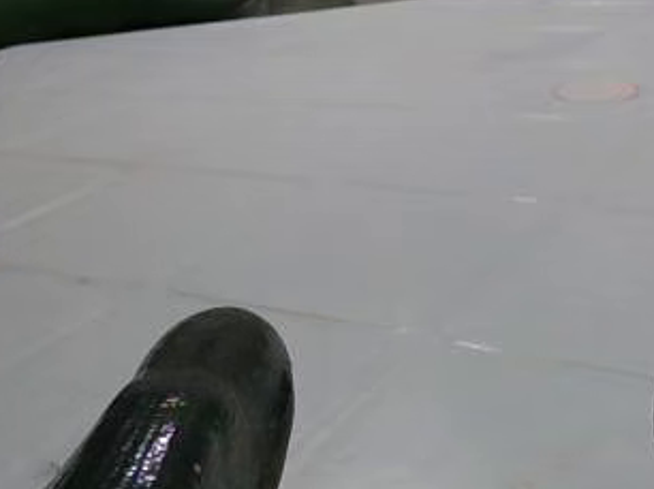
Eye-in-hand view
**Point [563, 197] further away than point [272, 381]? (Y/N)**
Y

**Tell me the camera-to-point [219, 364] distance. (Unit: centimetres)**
9.2 cm

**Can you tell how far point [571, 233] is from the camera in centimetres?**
33.8 cm

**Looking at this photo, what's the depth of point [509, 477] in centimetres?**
21.4 cm

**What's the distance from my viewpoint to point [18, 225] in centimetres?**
42.9 cm

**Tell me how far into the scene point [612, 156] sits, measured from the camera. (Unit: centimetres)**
40.9 cm

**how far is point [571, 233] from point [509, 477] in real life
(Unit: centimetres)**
14.7 cm

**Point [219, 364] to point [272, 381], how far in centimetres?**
0.9 cm

